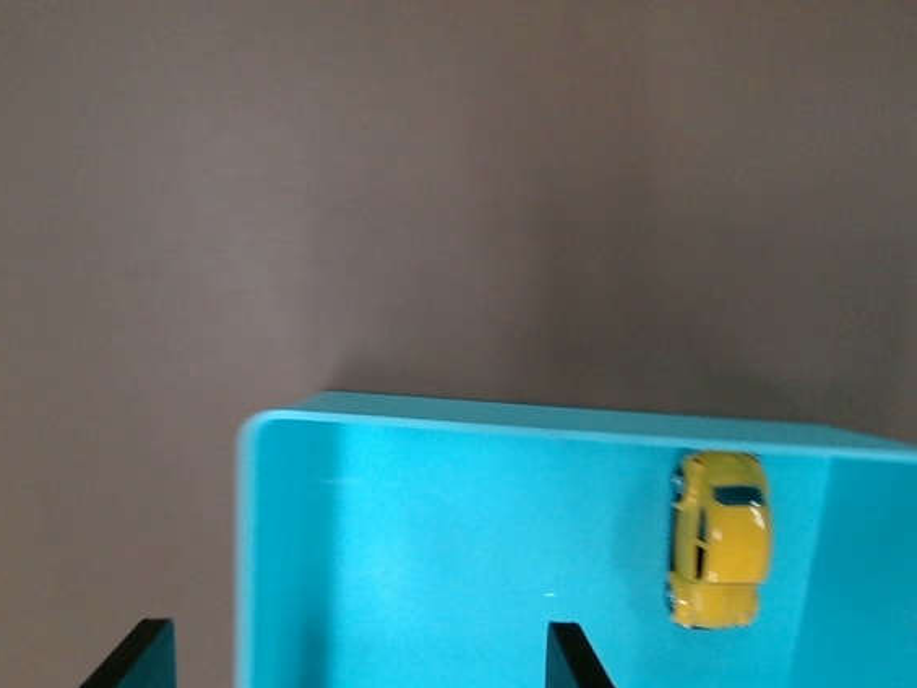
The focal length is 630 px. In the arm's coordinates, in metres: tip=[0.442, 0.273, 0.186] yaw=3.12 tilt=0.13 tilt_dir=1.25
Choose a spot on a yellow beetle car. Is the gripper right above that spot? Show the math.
Yellow beetle car: at (721, 541)
Spot straight below the gripper: (396, 438)
Gap right in the image ≈ 0.163 m
Gap up in the image ≈ -0.043 m
Image right, in the arm's axes = (cos(yaw), sin(yaw)) = (cos(3.12), sin(3.12)) = (-1.000, 0.022)
Image up, in the arm's axes = (-sin(yaw), cos(yaw)) = (-0.022, -1.000)
Move = gap right × image right + gap up × image up = 0.163 × (-1.000, 0.022) + (-0.043) × (-0.022, -1.000) = (-0.162, 0.047) m
New position = tip + move = (0.442, 0.273) + (-0.162, 0.047) = (0.280, 0.320) m
Length of the move = √((-0.162)² + 0.047²) = 0.169 m
Lined up (within 0.02 m)? 0.169 ≥ 0.02, so no
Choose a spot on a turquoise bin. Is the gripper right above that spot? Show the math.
Turquoise bin: at (270, 537)
Spot straight below the gripper: (396, 438)
Gap right in the image ≈ -0.053 m
Gap up in the image ≈ -0.022 m
Image right, in the arm's axes = (cos(yaw), sin(yaw)) = (cos(3.12), sin(3.12)) = (-1.000, 0.022)
Image up, in the arm's axes = (-sin(yaw), cos(yaw)) = (-0.022, -1.000)
Move = gap right × image right + gap up × image up = -0.053 × (-1.000, 0.022) + (-0.022) × (-0.022, -1.000) = (0.053, 0.021) m
New position = tip + move = (0.442, 0.273) + (0.053, 0.021) = (0.495, 0.294) m
Length of the move = √(0.053² + 0.021²) = 0.057 m
Lined up (within 0.02 m)? 0.057 ≥ 0.02, so no
